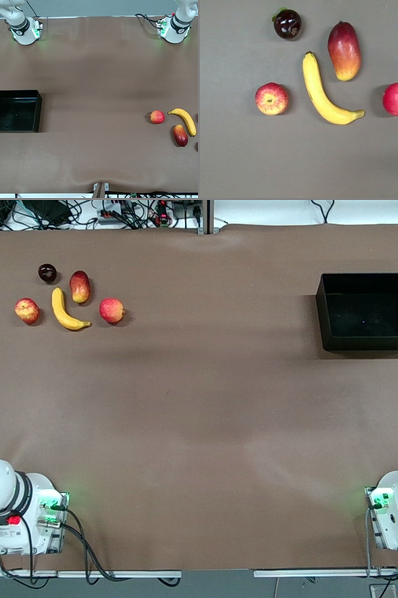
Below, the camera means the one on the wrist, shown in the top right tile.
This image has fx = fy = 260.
In the real world, how wide is the apple at (x=272, y=99)?
Options: 565 mm | 284 mm | 143 mm | 72 mm
Answer:
72 mm
Tell me the distance from the camera to the apple at (x=272, y=99).
Options: 796 mm | 285 mm | 565 mm | 402 mm
Answer:
565 mm
Measure the straight-line distance from the apple at (x=272, y=99) to the banana at (x=318, y=94).
Options: 57 mm | 102 mm
Answer:
102 mm
Find the distance between the banana at (x=318, y=94) and the camera.
Options: 340 mm | 580 mm
Answer:
580 mm
